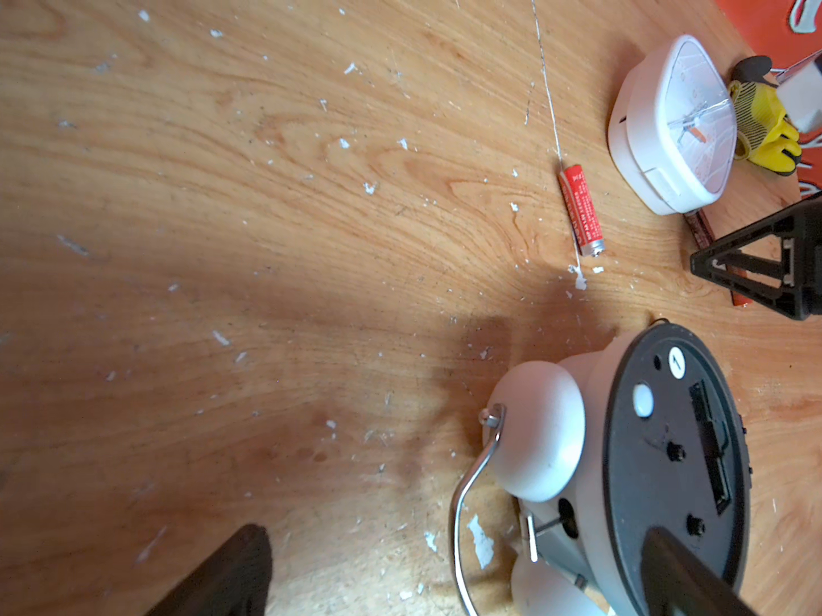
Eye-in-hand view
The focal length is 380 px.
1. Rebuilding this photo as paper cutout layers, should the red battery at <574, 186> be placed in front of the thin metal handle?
no
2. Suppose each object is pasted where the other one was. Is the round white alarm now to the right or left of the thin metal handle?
left
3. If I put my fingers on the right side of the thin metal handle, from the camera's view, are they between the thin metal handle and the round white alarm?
yes
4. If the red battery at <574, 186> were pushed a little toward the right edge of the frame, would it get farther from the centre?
yes
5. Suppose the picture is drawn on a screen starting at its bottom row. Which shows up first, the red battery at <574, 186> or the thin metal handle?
the thin metal handle
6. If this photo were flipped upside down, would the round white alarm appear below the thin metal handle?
yes
